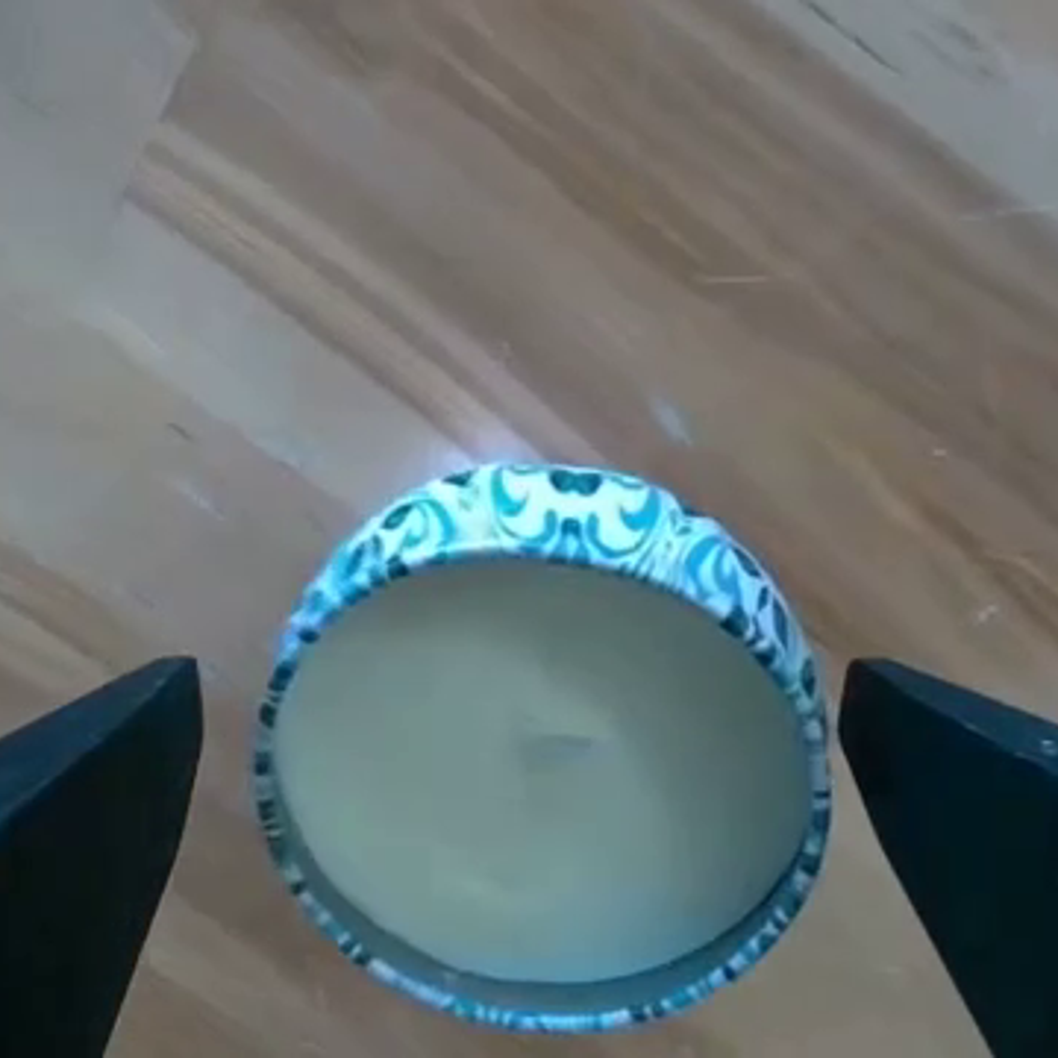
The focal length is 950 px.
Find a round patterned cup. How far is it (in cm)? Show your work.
Position in the image: (559, 515)
Edges: (257, 747), (824, 747)
Apparent size = 824 − 257 = 567 px
Real size ≈ 6.3 cm
Distance = focal length × real size ÷ apparent size = 950 × 6.3 ÷ 567 = 10.6 cm
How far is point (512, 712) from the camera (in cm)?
10.9
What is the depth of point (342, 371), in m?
0.122
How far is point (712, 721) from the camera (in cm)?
10.5
